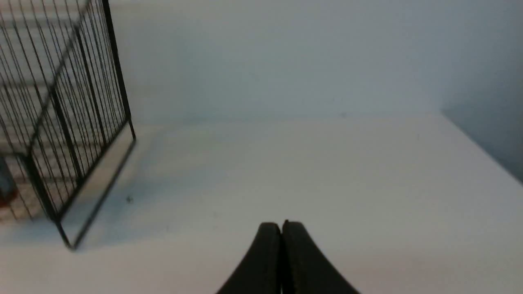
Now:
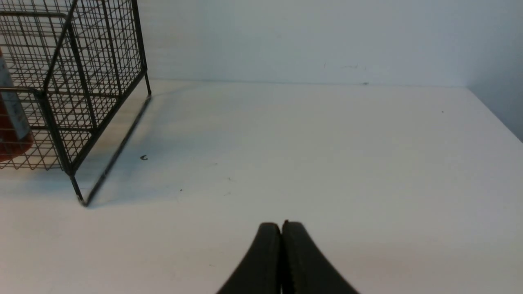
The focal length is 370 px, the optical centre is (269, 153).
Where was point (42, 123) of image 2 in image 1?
[29, 173]
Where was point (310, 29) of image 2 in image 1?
[285, 67]
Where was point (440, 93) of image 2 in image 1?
[412, 119]
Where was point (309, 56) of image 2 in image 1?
[286, 92]
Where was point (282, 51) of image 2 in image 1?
[260, 89]
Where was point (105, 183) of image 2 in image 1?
[92, 228]
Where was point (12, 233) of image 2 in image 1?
[1, 283]
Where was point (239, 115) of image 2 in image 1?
[222, 152]
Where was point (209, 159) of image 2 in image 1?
[194, 197]
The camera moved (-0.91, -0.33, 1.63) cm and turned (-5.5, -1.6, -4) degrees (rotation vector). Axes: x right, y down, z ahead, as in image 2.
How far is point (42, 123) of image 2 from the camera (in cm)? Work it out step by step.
Match in image 1: (29, 173)
Lens distortion: small
With the camera's turn undone = (29, 173) rotated by (5.5, 1.6, 4) degrees = (43, 121)
Shift in y = 121 − 123 = -2 px, too small to triangulate
Estimated depth ≈ 45.8 cm
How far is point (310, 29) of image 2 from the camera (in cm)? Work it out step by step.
Match in image 1: (285, 67)
Lens distortion: small
With the camera's turn undone = (285, 67) rotated by (5.5, 1.6, 4) degrees = (303, 30)
Shift in x = 303 − 310 = -7 px, too small to triangulate
Estimated depth ≈ 55.5 cm
